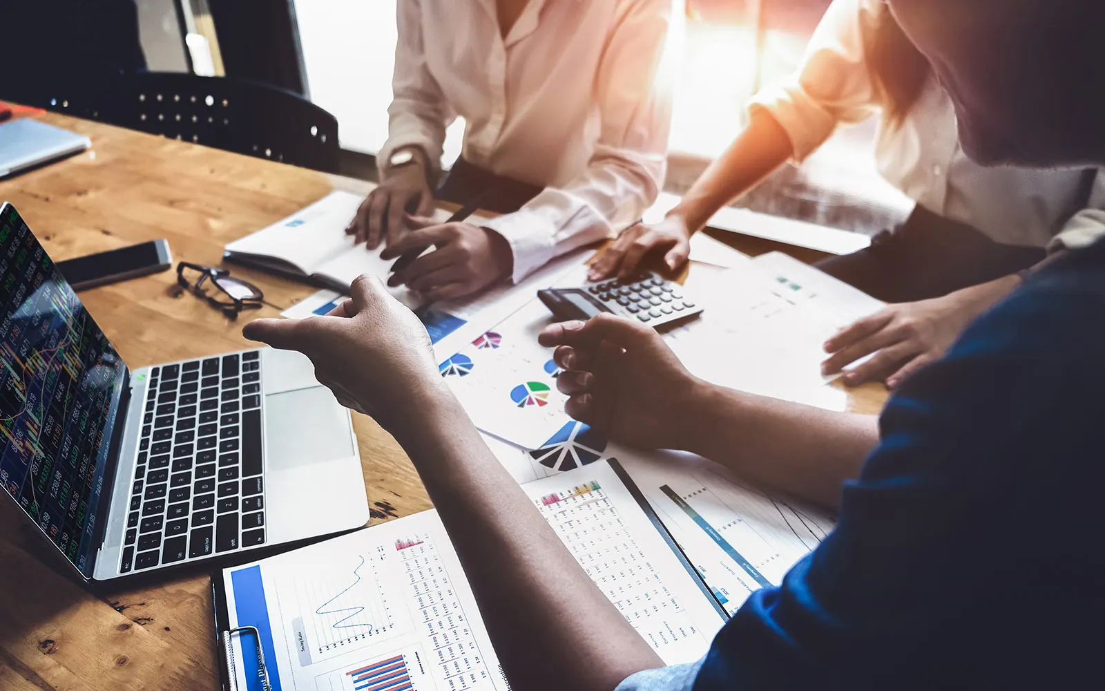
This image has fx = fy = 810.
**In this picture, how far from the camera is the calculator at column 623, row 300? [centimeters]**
That's 77.4 centimeters.

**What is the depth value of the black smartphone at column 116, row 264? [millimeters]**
Around 868 millimeters.

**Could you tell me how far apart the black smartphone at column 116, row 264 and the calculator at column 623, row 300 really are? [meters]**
Just about 0.548 meters.

